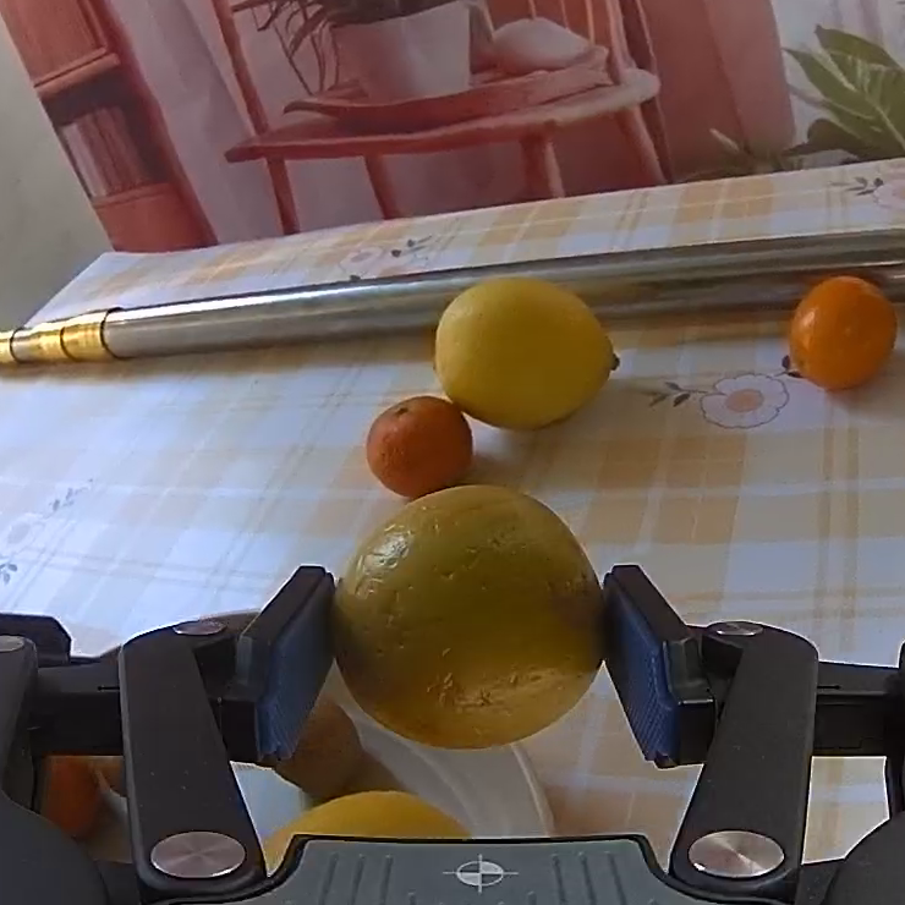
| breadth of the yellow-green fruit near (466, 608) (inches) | 1.5 |
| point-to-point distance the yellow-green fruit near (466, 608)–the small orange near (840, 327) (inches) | 8.4 |
